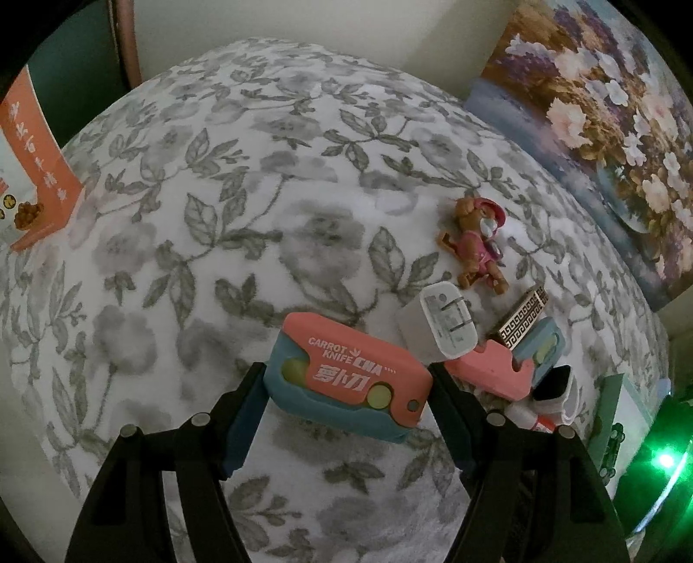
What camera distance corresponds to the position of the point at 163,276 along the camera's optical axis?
0.516ft

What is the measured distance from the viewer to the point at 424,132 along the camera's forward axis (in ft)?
0.853

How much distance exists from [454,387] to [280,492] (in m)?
0.120

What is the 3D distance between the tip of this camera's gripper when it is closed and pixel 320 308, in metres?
0.050

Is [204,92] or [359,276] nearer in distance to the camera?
[359,276]

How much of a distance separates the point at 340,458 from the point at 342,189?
19.6cm

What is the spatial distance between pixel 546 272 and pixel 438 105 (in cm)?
27.6

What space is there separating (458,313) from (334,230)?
10.5 centimetres

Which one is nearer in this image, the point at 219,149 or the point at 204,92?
the point at 219,149

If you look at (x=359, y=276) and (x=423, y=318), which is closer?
(x=423, y=318)

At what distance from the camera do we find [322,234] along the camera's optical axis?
187mm

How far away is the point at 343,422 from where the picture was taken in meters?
0.101

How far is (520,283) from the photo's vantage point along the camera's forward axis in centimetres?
20.5

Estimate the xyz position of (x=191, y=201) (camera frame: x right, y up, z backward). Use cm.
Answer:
(-12.5, 7.8, -18.1)

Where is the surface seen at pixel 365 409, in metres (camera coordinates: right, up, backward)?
(0.008, -0.045, -0.101)

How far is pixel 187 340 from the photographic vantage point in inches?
5.77

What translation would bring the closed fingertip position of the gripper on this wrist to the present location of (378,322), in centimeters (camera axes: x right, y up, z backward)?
(2.2, 1.8, -4.1)

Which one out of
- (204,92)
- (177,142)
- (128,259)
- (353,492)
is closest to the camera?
(353,492)

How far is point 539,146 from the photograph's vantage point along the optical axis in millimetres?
282

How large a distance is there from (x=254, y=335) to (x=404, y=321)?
9.3 centimetres

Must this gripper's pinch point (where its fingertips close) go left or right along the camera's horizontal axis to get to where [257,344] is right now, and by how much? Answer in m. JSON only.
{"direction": "left", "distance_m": 0.053}

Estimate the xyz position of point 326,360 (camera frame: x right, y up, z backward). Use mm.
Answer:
(-7, -25, -105)

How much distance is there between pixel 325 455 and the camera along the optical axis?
0.138 metres

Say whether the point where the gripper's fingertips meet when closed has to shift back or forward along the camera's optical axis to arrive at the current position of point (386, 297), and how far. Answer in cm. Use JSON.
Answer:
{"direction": "forward", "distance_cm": 4.8}

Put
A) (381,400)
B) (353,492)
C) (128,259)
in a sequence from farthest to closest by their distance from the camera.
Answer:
1. (128,259)
2. (353,492)
3. (381,400)

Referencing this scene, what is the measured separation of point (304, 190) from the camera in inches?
7.80

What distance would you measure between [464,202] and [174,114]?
1.137 ft
